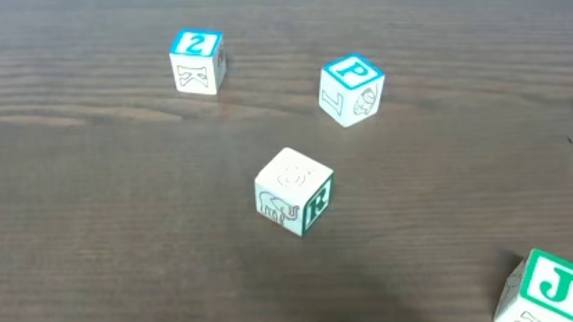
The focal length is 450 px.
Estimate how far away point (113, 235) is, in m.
0.24
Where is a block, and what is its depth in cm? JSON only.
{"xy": [296, 181], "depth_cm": 22.8}
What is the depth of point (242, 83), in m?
0.32
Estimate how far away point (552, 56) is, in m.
0.35
